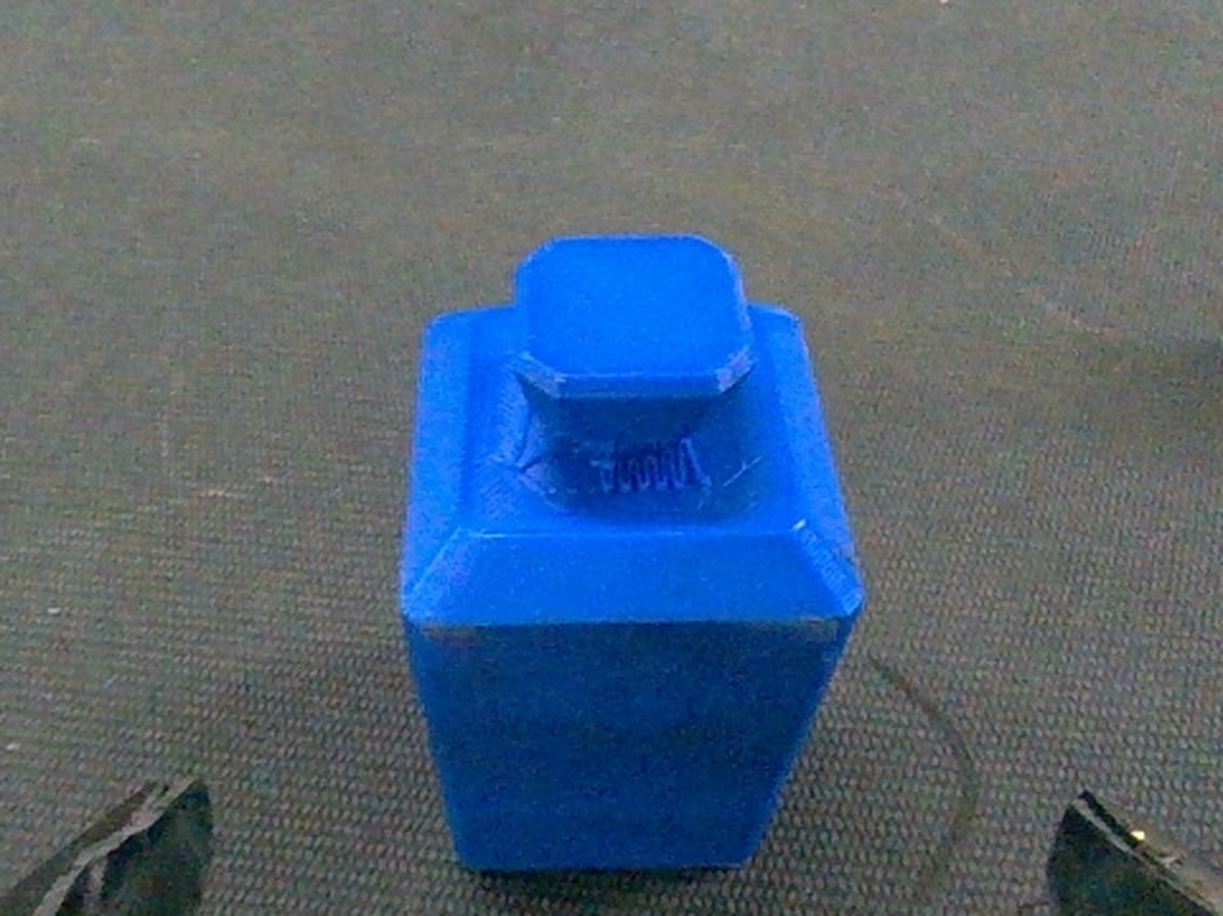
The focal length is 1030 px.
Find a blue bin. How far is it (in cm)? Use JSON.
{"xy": [634, 586], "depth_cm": 10.4}
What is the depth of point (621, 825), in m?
0.147
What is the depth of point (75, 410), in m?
0.220
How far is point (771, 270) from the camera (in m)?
0.251
